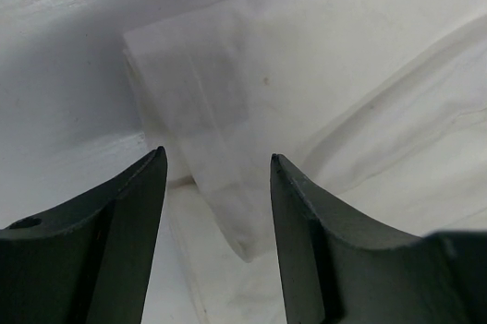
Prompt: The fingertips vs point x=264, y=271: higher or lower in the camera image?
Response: higher

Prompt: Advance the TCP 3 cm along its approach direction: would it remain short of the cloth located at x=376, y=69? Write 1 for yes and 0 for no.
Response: 1

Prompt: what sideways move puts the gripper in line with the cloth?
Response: 8.1 cm right

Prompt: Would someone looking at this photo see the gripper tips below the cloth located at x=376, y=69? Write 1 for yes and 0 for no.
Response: 1

